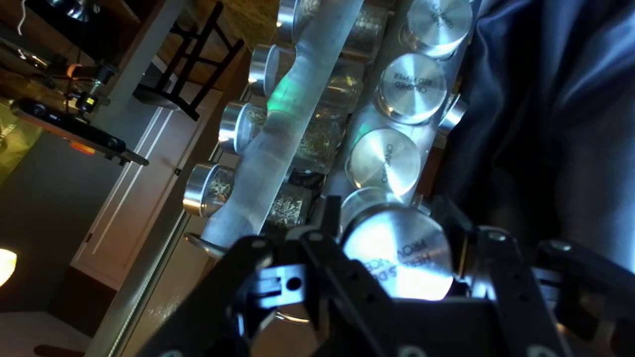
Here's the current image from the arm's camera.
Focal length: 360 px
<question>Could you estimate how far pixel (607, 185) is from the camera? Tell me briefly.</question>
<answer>Around 274 millimeters.</answer>
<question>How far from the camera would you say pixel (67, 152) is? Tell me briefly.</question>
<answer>Roughly 2999 millimeters from the viewpoint.</answer>
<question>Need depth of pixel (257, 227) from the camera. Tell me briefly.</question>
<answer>That's 256 millimeters.</answer>
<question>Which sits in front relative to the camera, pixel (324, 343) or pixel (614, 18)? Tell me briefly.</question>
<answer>Pixel (324, 343) sits closer.</answer>
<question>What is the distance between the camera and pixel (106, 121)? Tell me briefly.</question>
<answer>I'd estimate 1942 millimeters.</answer>
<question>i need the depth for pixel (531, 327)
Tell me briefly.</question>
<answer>About 76 millimeters from the camera.</answer>
